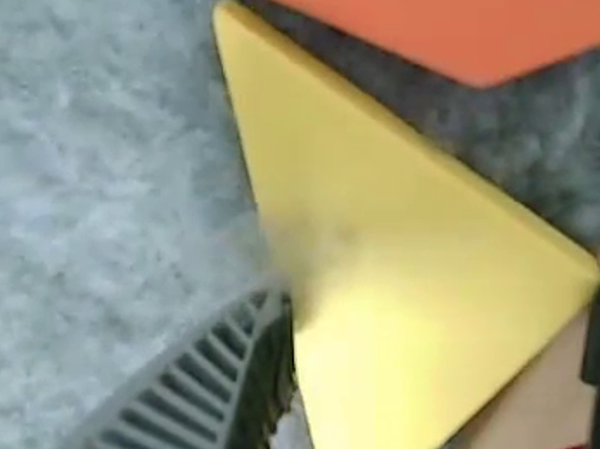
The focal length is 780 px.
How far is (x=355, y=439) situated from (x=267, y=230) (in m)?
0.038

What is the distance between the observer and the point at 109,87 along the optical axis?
10.5 centimetres

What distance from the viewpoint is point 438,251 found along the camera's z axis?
0.111 meters

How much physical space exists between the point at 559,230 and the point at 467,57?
0.033 m

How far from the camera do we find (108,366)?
0.415ft

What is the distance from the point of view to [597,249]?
0.375 feet

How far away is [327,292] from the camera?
4.51 inches

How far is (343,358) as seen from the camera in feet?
0.390

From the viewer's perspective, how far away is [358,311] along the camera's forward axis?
11.5 centimetres

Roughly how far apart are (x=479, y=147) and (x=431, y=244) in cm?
1.5

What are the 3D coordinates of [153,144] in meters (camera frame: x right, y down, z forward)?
(-0.020, -0.011, 0.108)

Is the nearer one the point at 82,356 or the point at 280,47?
the point at 280,47

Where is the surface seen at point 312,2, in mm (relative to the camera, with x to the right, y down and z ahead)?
(1, -27, 94)

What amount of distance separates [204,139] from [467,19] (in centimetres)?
3.8

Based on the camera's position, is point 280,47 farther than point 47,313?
No

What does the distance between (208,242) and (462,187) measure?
1.47 inches

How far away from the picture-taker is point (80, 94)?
4.16 inches

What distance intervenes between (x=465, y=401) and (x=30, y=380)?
0.224ft

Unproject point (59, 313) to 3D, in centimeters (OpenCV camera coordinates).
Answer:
(-3.6, 1.3, 12.2)

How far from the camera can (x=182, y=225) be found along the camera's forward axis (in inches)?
4.48
